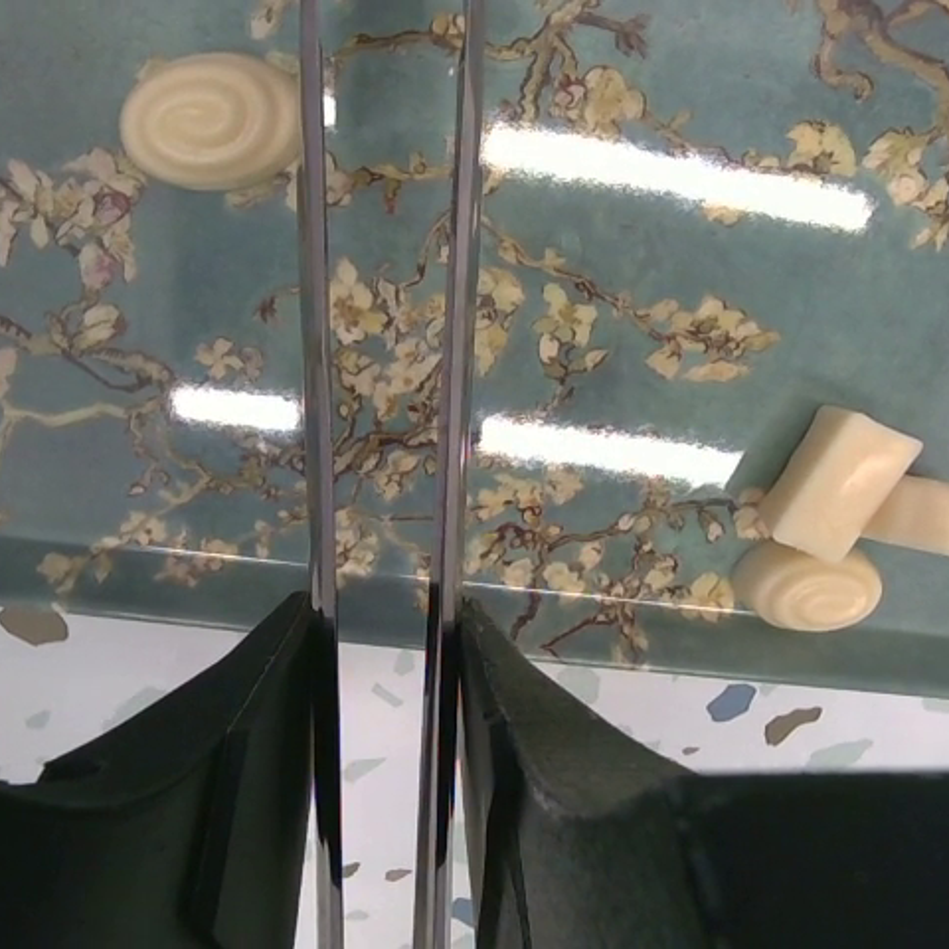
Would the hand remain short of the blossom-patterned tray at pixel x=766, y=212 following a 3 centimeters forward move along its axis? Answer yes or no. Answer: yes
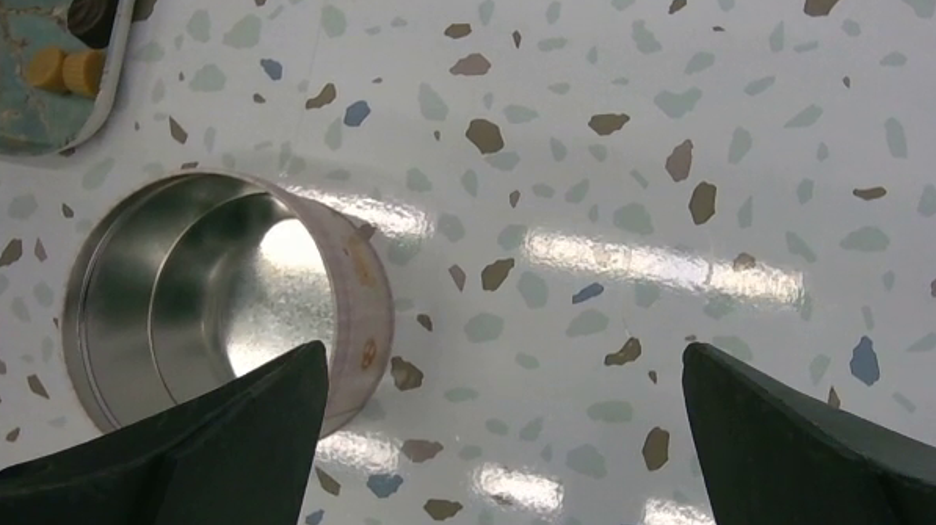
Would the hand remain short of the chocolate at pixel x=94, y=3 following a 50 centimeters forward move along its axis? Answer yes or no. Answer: no
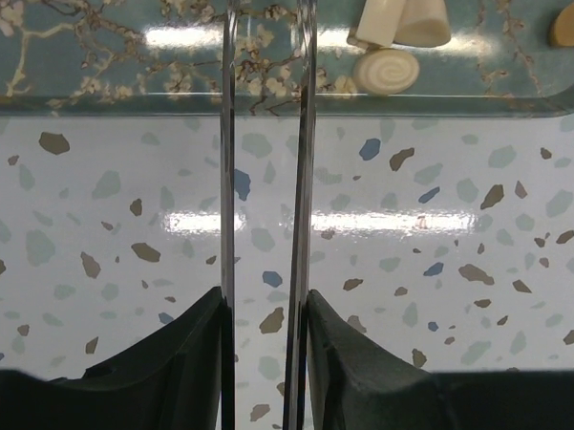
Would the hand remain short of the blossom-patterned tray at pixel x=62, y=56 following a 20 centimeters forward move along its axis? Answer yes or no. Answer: no
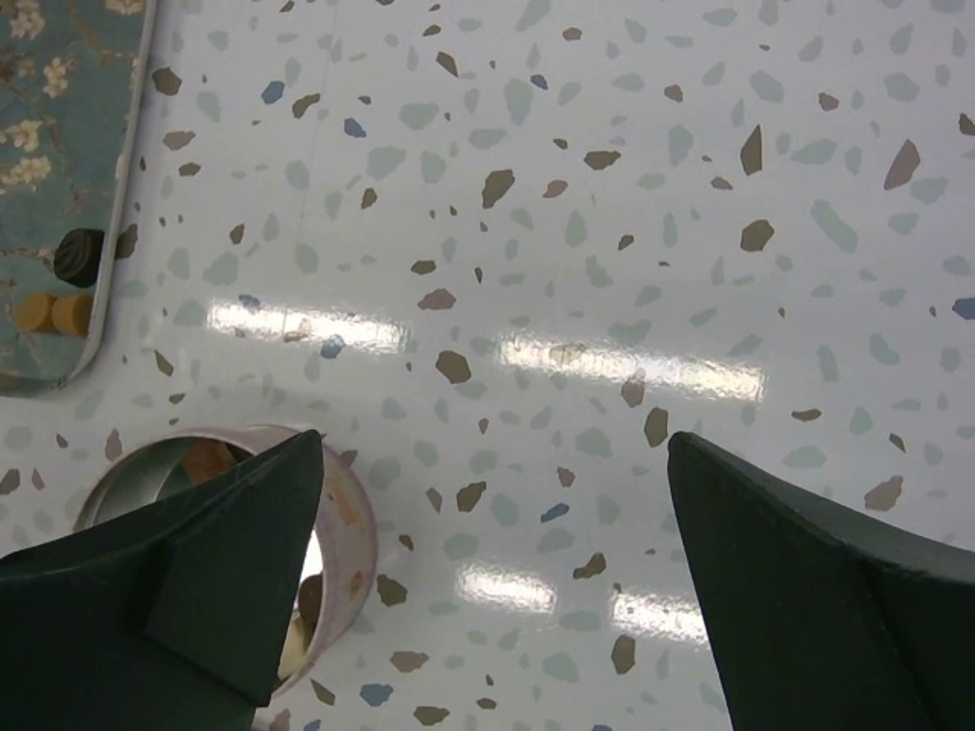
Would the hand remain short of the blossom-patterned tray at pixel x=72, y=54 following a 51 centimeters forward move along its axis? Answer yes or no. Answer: no
